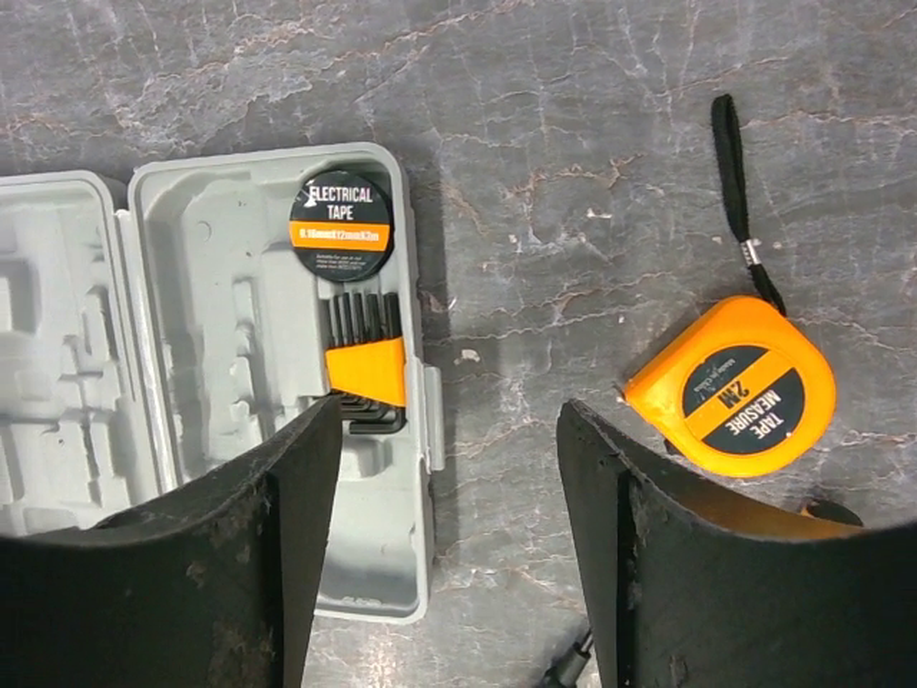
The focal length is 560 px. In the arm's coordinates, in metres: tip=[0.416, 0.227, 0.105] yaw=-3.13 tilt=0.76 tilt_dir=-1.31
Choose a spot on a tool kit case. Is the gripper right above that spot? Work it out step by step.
Tool kit case: pixel (166, 333)
Where the gripper would land: (497, 356)
Offset right in the picture ≈ -0.148 m
Offset up in the picture ≈ 0.009 m
Picture right, in the arm's axes = (cos(yaw), sin(yaw)) = (cos(-3.13), sin(-3.13)) = (-1.000, -0.012)
Picture up, in the arm's axes = (-sin(yaw), cos(yaw)) = (0.012, -1.000)
Move = offset right × picture right + offset up × picture up = -0.148 × (-1.000, -0.012) + 0.009 × (0.012, -1.000) = (0.148, -0.007) m
Target = tip + move = (0.416, 0.227) + (0.148, -0.007) = (0.564, 0.220) m
Length of the move = √(0.148² + (-0.007)²) = 0.148 m
Lined up (within 0.02 m)? 0.148 ≥ 0.02, so no
